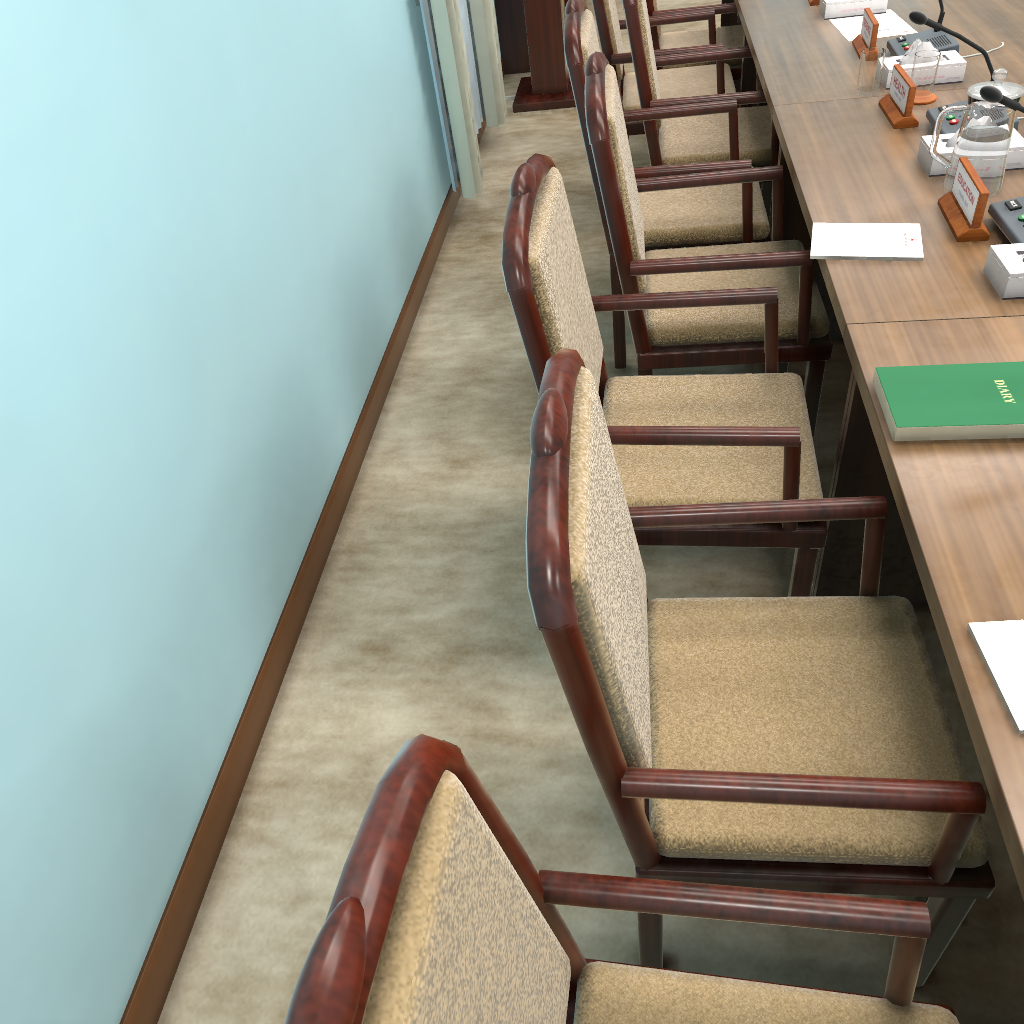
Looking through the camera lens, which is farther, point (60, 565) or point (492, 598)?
point (492, 598)

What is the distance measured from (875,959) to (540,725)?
0.761m

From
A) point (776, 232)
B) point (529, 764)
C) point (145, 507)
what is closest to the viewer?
point (145, 507)

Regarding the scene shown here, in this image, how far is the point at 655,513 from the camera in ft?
4.422

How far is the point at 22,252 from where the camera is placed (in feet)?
4.027

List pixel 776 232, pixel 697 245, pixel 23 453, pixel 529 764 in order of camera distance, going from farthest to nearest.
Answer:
pixel 697 245 → pixel 776 232 → pixel 529 764 → pixel 23 453

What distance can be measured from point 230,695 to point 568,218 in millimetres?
1225

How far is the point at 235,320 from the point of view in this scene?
6.096 ft

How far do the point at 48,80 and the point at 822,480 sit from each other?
6.446 ft

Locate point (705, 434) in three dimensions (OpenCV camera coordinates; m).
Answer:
(0.342, -0.137, 1.480)

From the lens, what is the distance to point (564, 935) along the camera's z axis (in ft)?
3.281

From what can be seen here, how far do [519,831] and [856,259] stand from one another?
1332 millimetres

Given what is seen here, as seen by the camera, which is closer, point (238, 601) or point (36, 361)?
point (36, 361)

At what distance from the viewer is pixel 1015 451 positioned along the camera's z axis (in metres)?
1.221

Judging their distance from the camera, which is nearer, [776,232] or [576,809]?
[576,809]

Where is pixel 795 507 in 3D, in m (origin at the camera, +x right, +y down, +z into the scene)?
(0.447, -0.007, 1.319)

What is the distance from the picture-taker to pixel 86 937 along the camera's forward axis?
1345mm

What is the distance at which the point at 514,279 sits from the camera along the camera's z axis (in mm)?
1351

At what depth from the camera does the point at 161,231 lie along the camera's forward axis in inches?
62.19

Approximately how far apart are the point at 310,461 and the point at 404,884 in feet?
5.705

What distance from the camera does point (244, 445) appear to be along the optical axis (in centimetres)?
189.2

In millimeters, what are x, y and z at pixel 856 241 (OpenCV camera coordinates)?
(704, -553, 1710)

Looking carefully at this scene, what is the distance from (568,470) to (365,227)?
2084 mm
